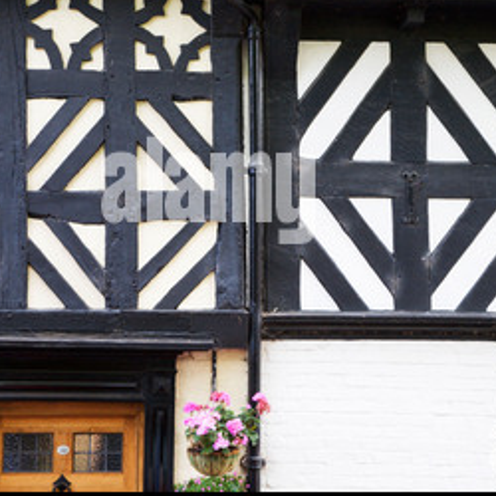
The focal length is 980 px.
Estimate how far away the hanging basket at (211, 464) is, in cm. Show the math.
Opposite edges: (187, 457), (242, 456)
Actual size ≈ 40.3 cm
Size in the image = √((242 − 187)² + (457 − 456)²) = 55 px
Distance = focal length × actual size / size in the image = 980 × 40.3 / 55 = 718.1 cm
